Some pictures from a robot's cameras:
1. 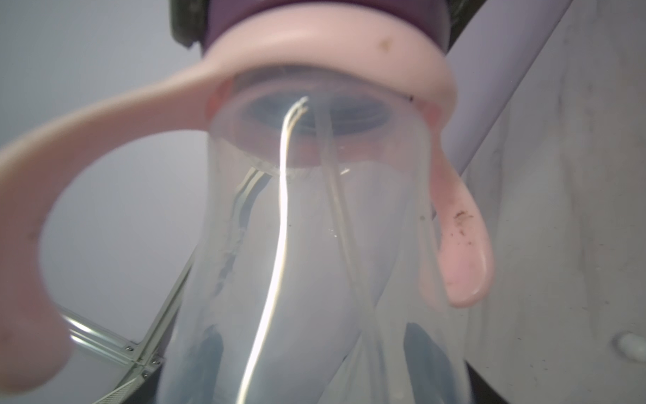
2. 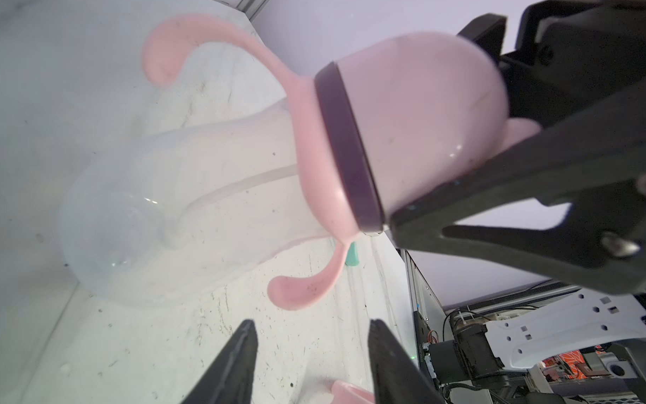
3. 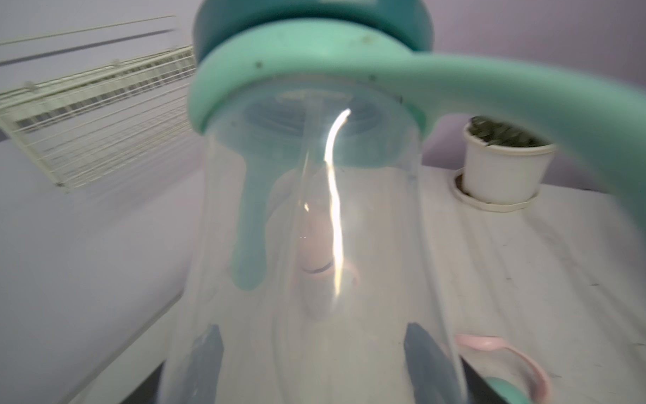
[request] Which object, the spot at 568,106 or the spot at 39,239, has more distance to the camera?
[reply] the spot at 39,239
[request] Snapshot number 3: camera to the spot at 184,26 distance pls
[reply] approx. 41.4 centimeters
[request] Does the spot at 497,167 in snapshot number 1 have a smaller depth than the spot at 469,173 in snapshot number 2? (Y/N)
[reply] N
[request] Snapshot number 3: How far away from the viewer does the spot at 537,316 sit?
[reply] approx. 35.7 centimeters
